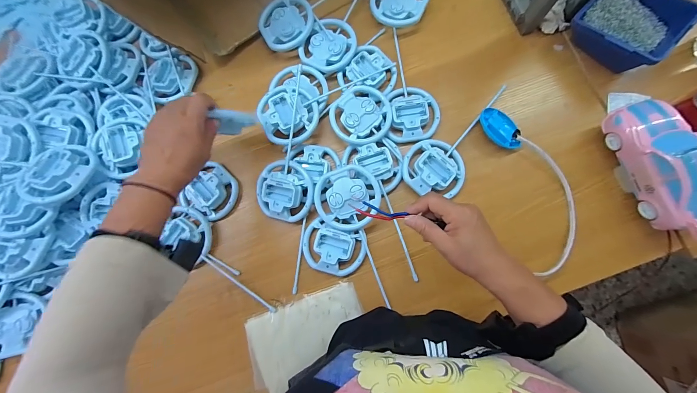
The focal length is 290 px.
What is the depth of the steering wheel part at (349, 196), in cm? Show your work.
Opposite edges: (314, 197), (382, 197)
True size ≈ 10.9 cm
Size in the image = 382 − 314 = 68 px
Depth = focal length × true size / size in the image = 290 × 10.9 / 68 = 46.5 cm
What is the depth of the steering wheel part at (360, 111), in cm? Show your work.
Opposite edges: (328, 115), (392, 115)
True size ≈ 10.7 cm
Size in the image = 392 − 328 = 64 px
Depth = focal length × true size / size in the image = 290 × 10.7 / 64 = 48.5 cm
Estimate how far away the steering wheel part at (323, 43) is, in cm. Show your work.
Opposite edges: (346, 21), (315, 68)
True size ≈ 9.8 cm
Size in the image = √((346 − 315)² + (68 − 21)²) = 56 px
Depth = focal length × true size / size in the image = 290 × 9.8 / 56 = 50.8 cm
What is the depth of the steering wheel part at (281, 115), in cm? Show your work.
Opposite edges: (256, 113), (320, 113)
True size ≈ 10.7 cm
Size in the image = 320 − 256 = 64 px
Depth = focal length × true size / size in the image = 290 × 10.7 / 64 = 48.5 cm
